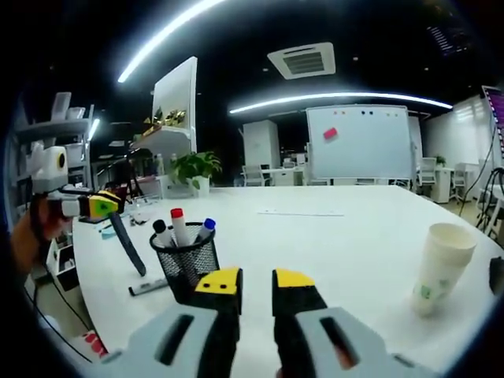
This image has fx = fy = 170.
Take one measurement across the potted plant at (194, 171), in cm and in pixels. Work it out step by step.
Physical size ≈ 27.7 cm
Edges: (185, 184), (210, 151)
Size in the image = √((210 − 185)² + (184 − 151)²) = 41 px
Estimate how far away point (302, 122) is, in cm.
557.6
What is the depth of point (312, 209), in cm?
56.0
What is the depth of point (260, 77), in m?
2.726
